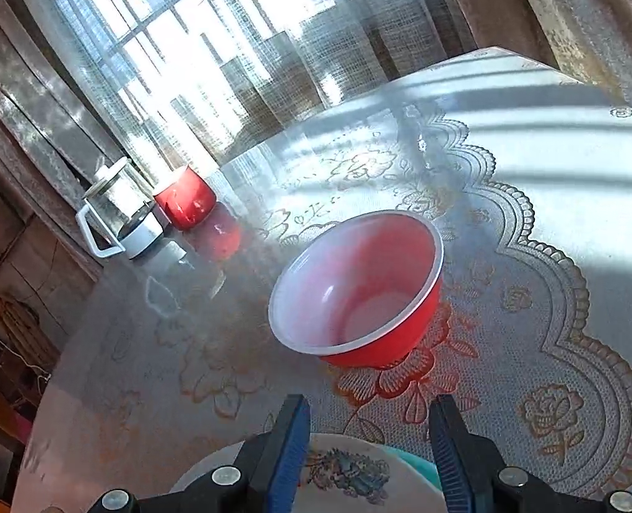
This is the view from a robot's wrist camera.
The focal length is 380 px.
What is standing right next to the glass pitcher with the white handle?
A red mug is next to the glass pitcher.
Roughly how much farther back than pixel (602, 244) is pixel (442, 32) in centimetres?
62.6 cm
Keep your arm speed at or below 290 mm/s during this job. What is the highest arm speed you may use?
290 mm/s
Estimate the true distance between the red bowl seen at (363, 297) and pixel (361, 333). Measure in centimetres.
3.0 cm
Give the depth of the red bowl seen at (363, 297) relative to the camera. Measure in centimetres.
28.1 cm
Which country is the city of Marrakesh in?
Marrakesh is in Morocco.
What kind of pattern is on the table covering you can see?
The table covering has a pattern of flowers and leaves with a scalloped border.
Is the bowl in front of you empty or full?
The bowl is empty.
